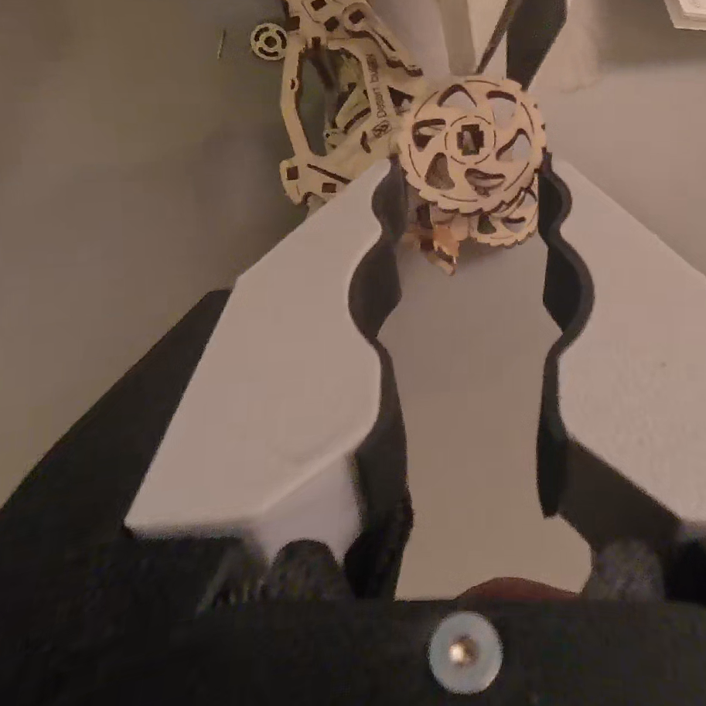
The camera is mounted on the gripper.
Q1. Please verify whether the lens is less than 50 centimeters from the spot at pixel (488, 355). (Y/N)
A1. Y.

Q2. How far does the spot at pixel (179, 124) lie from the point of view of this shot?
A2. About 20.5 centimeters.

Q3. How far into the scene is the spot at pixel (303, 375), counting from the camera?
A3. About 8.4 centimeters.

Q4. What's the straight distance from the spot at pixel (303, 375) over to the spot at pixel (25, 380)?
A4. About 15.0 centimeters.

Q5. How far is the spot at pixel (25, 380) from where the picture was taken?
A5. About 20.7 centimeters.

